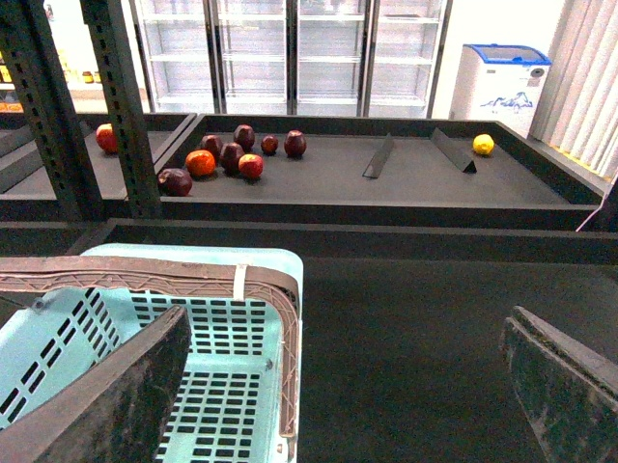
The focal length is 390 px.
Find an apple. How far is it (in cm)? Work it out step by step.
Location: (294, 145)
Opposite edges: (294, 130), (294, 157)
Size in the image = 157 − 130 = 27 px
Physical size ≈ 8.9 cm
Distance from the camera = focal length × physical size ÷ size in the image = 390 × 8.9 ÷ 27 = 128.6 cm
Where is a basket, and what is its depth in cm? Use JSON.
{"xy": [235, 414], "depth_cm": 49.7}
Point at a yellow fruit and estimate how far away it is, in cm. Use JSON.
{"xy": [484, 144], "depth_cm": 134.5}
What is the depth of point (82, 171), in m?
0.797
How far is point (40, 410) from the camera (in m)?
0.062
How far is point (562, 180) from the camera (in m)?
1.101
